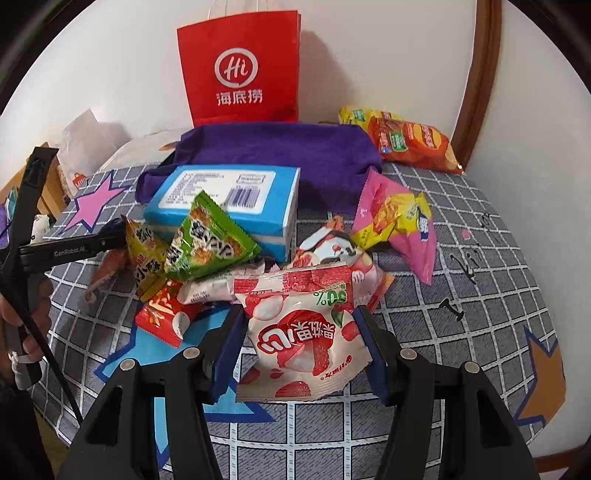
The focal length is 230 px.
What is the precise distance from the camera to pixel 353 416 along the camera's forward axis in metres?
0.135

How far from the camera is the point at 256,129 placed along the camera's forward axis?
386mm

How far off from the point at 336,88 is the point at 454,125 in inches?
14.31

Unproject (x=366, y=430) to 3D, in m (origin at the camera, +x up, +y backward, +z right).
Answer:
(-0.136, -0.126, 0.050)

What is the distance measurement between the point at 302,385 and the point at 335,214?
21.3cm

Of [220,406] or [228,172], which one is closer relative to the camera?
[220,406]

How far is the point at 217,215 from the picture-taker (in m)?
0.180

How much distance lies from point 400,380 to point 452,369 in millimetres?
24

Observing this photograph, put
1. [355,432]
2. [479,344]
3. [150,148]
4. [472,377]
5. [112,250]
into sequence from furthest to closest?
1. [150,148]
2. [112,250]
3. [479,344]
4. [355,432]
5. [472,377]

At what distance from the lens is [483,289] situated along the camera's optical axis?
0.200 m

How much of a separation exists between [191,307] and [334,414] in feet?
0.469

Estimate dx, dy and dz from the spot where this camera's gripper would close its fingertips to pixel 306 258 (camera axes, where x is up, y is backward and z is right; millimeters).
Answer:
(31, -37, 4)

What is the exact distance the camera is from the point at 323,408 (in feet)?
0.456

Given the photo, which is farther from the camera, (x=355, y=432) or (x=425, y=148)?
(x=425, y=148)

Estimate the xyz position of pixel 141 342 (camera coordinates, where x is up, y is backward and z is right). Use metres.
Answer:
(-0.083, -0.157, -0.144)

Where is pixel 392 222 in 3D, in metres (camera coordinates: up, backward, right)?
(0.026, -0.195, 0.085)

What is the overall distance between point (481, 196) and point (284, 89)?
43.0 centimetres

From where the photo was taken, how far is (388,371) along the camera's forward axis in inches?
2.66

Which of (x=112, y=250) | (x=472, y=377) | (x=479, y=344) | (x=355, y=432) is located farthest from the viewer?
(x=112, y=250)

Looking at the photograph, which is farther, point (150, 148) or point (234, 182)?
point (150, 148)

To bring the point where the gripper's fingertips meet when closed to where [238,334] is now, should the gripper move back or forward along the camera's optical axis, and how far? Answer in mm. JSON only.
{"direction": "back", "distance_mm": 33}

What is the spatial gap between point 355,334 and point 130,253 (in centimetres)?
21.0

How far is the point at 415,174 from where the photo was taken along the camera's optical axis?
1.131ft

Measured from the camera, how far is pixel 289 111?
15.16 inches

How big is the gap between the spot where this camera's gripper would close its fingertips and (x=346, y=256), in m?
0.057

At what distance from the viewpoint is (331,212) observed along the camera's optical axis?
273 mm

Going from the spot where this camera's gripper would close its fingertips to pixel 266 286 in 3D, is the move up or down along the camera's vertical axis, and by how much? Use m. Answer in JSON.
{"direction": "up", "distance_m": 0.019}
